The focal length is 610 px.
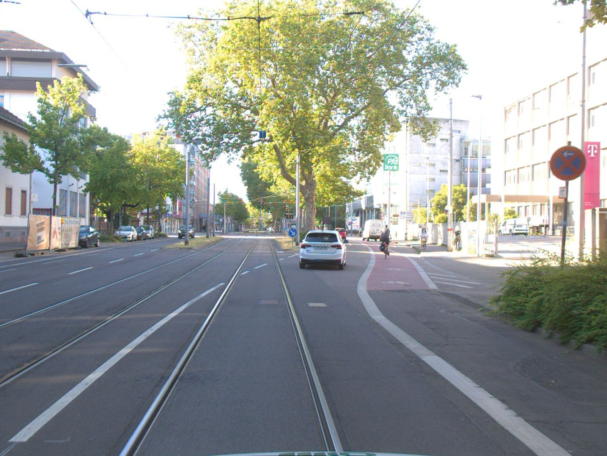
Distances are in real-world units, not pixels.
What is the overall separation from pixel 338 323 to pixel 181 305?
3.56m

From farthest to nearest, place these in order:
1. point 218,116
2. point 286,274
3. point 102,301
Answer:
point 218,116
point 286,274
point 102,301

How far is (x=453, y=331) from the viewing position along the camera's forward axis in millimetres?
9499

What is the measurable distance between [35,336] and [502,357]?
20.4ft

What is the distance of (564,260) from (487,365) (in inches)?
134

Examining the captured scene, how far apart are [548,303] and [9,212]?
41.0 metres

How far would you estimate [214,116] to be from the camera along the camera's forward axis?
50899 mm

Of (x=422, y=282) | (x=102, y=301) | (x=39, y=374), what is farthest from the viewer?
(x=422, y=282)

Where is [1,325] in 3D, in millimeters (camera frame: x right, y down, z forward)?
(-4752, 1465, 9595)

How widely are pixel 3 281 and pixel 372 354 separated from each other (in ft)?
42.7

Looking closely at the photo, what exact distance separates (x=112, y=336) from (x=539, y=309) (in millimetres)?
6621

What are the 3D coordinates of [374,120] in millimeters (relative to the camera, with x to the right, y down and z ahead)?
(5523, -7964, 47844)

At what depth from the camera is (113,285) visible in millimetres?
15851

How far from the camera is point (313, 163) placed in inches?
1785

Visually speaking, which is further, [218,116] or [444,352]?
[218,116]

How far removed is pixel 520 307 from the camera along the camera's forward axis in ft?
35.0

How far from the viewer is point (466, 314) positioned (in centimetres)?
1161

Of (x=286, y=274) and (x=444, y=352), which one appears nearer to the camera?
(x=444, y=352)

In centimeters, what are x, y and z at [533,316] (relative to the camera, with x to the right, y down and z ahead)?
(377, 138, 1012)

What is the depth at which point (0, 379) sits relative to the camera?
6112mm

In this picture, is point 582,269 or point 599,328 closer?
point 599,328

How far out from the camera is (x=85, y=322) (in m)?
9.82

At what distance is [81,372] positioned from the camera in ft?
21.1
